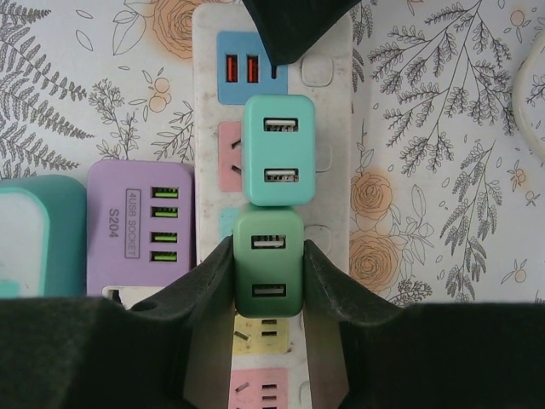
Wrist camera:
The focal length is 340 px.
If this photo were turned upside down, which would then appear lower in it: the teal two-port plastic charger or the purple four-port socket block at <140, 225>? the teal two-port plastic charger
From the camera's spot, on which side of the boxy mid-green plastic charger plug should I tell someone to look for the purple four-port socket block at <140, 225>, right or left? left
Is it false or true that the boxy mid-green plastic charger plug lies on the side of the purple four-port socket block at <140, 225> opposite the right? false
